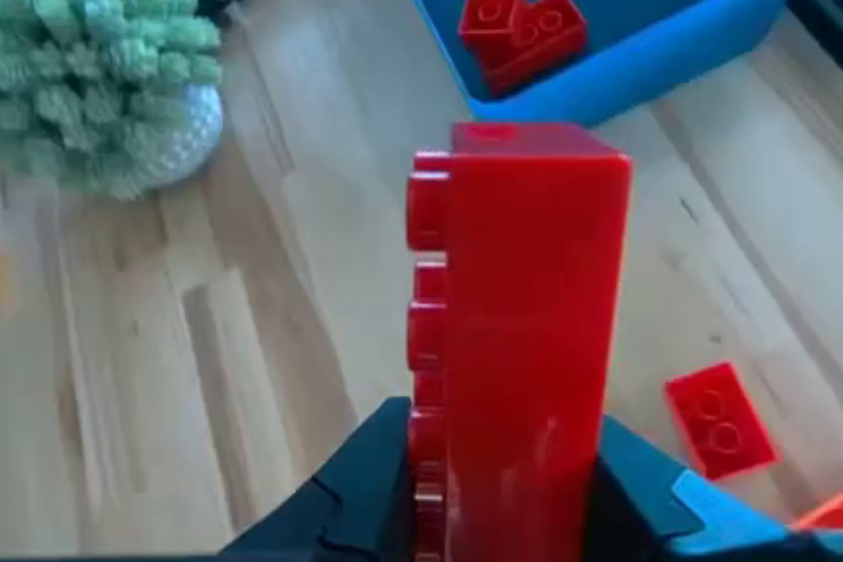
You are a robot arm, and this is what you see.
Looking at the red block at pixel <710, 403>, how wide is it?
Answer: Around 3.2 centimeters
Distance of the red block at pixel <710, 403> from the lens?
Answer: Around 28.8 centimeters
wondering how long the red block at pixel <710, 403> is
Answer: Around 4.6 centimeters
